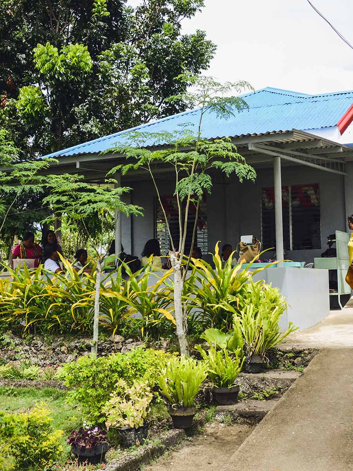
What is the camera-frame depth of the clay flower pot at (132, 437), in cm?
564.1
